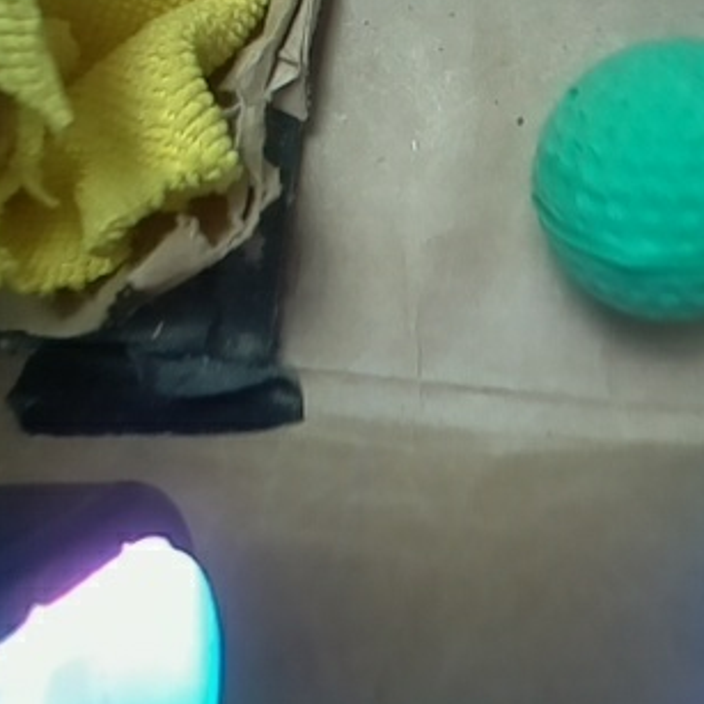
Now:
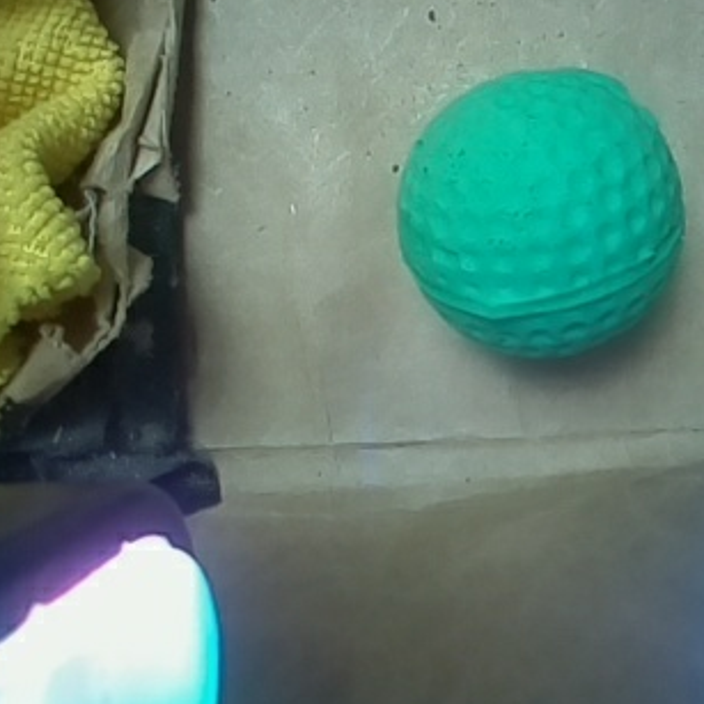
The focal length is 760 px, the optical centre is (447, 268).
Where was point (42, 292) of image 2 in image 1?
[191, 179]
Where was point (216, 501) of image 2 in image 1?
[299, 419]
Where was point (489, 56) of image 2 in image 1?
[630, 23]
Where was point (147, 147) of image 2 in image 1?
[287, 61]
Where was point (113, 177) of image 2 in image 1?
[252, 85]
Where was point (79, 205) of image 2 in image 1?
[227, 103]
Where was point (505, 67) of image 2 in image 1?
[644, 37]
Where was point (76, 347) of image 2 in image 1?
[212, 241]
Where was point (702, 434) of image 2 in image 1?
out of view
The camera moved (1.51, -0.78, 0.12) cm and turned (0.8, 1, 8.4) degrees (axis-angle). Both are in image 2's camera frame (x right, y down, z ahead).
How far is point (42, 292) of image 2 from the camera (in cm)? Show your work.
Match in image 1: (191, 179)
Lens distortion: too large to triangulate
Depth by eye ≈ 9.1 cm
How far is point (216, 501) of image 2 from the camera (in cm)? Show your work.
Match in image 1: (299, 419)
Lens distortion: small
Without the rotation = (299, 419) rotated by (-0.8, -1, -8.4) degrees = (309, 452)
Shift in x = 309 - 216 = 93 px
Pixels from centre = 309 - 447 = -138 px
Depth = (focal length * move right - pixels from centre * move ahead) / shift = (760 * 1.51 - (-138) * 0.12) / 93 = (1147.6 - (-16.56)) / 93 = 1164.16 / 93 = 12.5 cm
